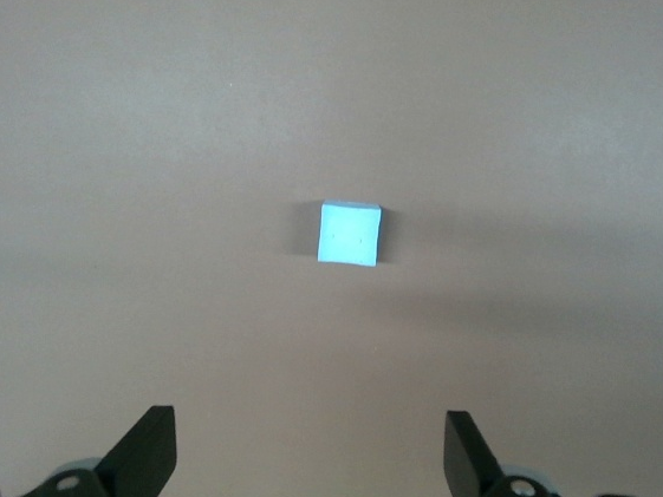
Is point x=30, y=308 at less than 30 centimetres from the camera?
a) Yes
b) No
b
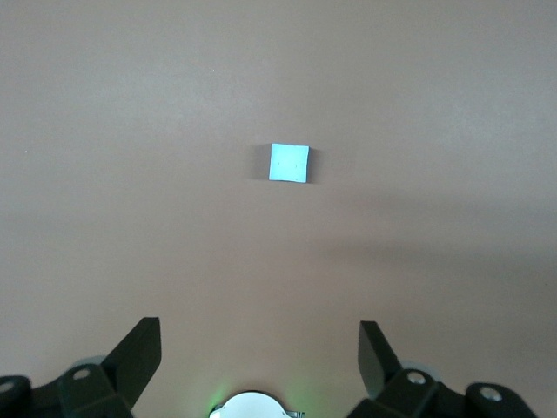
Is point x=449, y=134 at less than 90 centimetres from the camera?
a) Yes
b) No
a
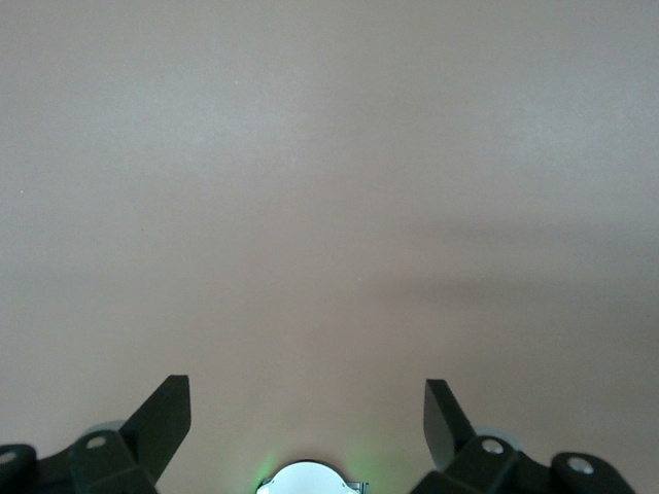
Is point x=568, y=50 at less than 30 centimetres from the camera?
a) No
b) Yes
a
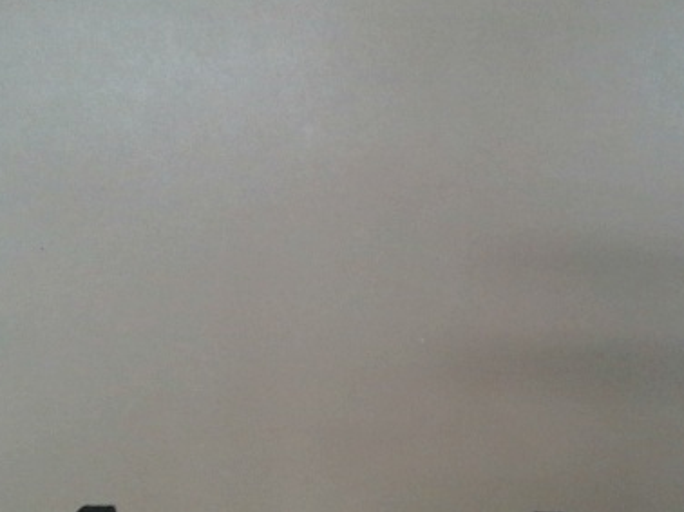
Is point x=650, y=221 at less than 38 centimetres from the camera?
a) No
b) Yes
a
